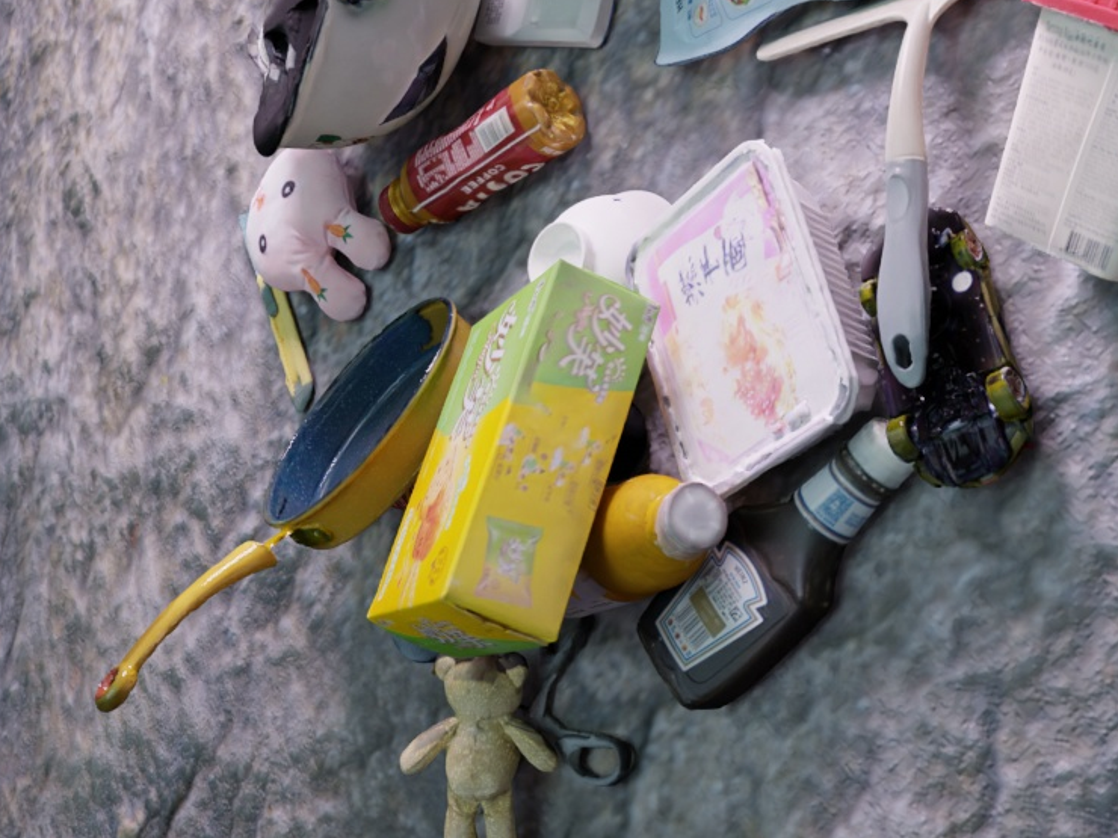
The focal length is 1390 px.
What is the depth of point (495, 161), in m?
0.956
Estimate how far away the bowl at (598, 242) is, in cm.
88.6
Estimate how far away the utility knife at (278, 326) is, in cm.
118.2
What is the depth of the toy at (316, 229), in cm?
112.0
